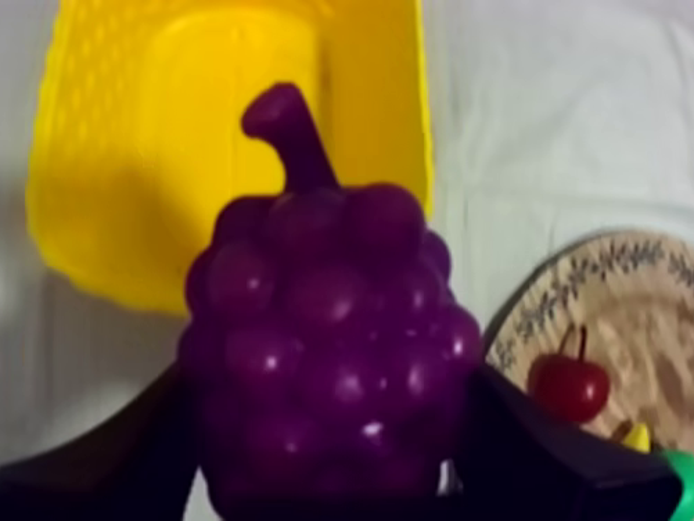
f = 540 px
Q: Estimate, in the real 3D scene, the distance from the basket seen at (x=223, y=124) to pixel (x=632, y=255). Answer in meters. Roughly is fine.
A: around 0.32 meters
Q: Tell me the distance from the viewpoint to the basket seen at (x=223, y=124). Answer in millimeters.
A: around 346 millimeters
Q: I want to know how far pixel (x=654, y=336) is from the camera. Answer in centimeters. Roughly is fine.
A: around 39 centimeters
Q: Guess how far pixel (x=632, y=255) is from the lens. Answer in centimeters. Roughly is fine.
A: around 38 centimeters
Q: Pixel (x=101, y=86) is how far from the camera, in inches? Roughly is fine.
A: around 11 inches
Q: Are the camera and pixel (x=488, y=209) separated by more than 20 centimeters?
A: yes
